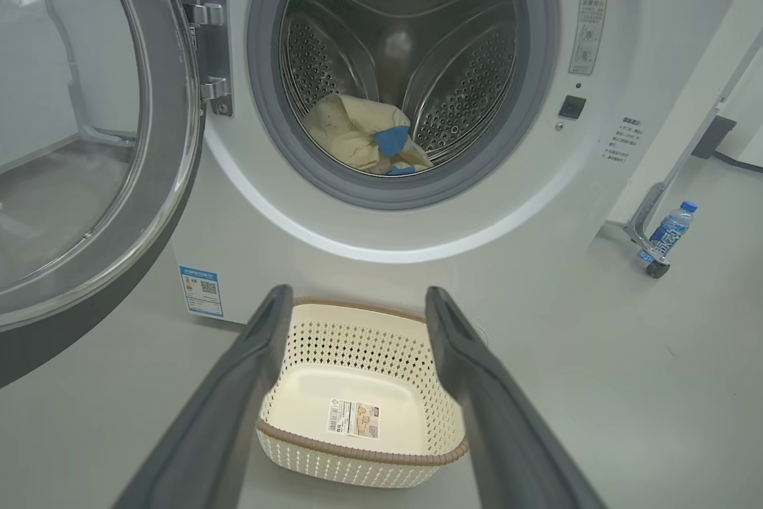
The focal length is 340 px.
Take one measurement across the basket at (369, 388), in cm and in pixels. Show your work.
True size: about 23.6 cm
Endpoints: (354, 484), (383, 308)
Size in pixels = sqrt((383 - 354)^2 + (484 - 308)^2) = 178 px
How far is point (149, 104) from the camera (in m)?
0.298
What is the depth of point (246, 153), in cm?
44.3
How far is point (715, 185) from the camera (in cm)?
193.5
